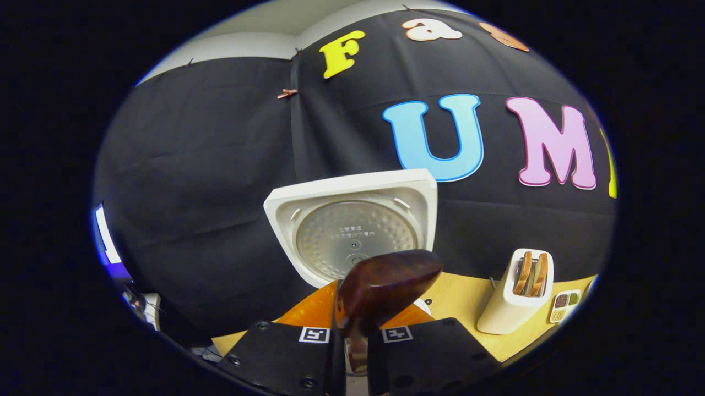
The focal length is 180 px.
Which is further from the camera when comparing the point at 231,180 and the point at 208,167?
the point at 231,180

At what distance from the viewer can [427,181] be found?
0.645 ft

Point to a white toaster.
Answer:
(514,300)

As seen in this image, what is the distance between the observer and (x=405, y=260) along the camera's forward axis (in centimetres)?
6.7

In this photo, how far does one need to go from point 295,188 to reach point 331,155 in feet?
1.618

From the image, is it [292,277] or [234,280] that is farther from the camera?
[292,277]

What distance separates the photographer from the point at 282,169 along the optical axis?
2.756ft

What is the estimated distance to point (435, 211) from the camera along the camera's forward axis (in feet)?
0.699

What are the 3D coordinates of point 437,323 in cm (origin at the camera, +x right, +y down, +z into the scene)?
(4.2, 6.9, 6.0)

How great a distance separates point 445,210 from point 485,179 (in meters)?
0.170

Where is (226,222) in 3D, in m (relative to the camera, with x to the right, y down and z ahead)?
(-0.664, 0.119, 0.744)

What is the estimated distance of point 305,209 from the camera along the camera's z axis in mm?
235

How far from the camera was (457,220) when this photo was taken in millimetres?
481

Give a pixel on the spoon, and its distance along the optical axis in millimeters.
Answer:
(385, 286), 56 millimeters

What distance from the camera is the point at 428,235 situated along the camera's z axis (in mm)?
232

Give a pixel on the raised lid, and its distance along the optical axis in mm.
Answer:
[352,236], 256 mm

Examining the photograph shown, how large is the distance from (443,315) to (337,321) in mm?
434

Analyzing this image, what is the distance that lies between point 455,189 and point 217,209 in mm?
1030

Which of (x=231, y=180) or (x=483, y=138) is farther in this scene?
(x=231, y=180)

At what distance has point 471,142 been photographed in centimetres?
39.9
